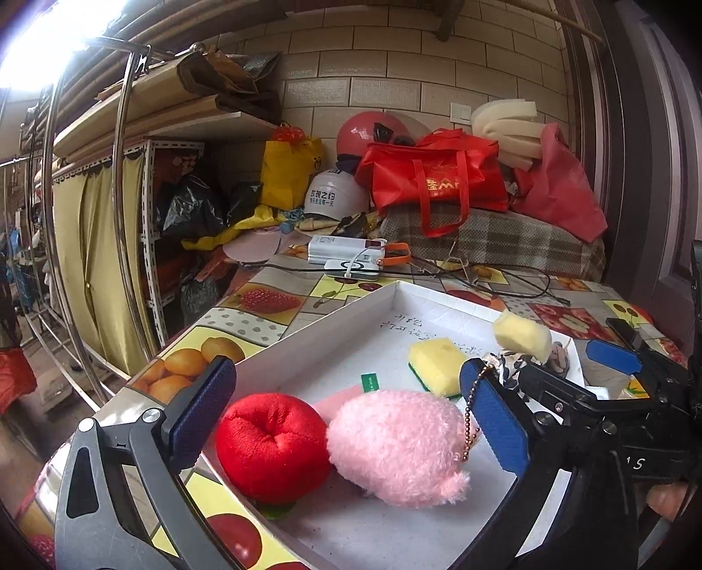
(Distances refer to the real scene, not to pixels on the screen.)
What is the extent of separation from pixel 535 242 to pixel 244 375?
76.2 cm

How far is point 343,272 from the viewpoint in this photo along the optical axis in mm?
466

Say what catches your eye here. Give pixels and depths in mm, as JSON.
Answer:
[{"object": "red plush apple", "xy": [272, 443], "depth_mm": 117}, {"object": "pink plush", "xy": [395, 447], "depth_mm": 105}]

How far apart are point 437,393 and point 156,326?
3.266 feet

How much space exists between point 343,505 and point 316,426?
5.7 centimetres

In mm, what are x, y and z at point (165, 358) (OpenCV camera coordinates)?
(-180, 71, 217)

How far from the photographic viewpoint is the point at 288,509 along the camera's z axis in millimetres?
114

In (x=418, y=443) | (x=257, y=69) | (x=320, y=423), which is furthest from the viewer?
(x=257, y=69)

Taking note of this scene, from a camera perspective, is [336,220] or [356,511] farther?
[336,220]

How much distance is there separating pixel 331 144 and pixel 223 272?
2.061ft

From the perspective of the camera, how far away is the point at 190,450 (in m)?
0.063

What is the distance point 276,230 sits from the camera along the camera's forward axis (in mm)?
784

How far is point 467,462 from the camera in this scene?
5.82 inches

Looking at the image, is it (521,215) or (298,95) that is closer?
(521,215)

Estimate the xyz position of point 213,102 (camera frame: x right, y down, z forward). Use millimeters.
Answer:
(-322, -443, 477)

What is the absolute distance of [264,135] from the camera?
86.2 centimetres

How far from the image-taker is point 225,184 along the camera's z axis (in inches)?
39.94

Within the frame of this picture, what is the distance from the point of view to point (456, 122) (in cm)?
82.6
